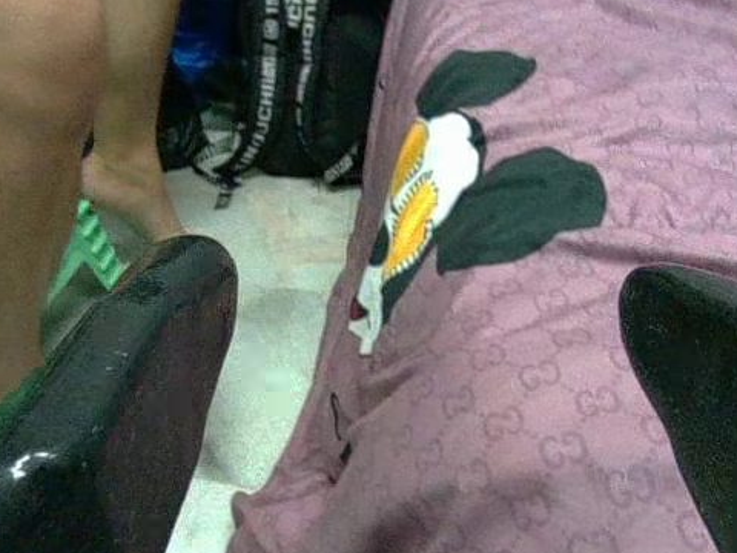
Q1. Estimate the distance that separates the surface at <498, 337> and the surface at <72, 346>.
A1. They're about 22.4 cm apart.

Q2. Estimate the distance that separates the surface at <238, 483> and the surface at <613, 186>.
A2. They're about 55.2 cm apart.

Q3. Estimate the distance that separates the surface at <257, 139> and the surface at <347, 51>.
A3. They're about 21.5 cm apart.

Q4. Of the surface at <613, 186> and the surface at <347, 51>, which one is farther from the camera?
A4. That would be the surface at <347, 51>.

Q5. Say which is nearer to the lens: the surface at <498, 337> or the surface at <238, 483>.
A5. Should be the surface at <498, 337>.

Q6. Range to the surface at <72, 346>?
A6. 6.8 cm.

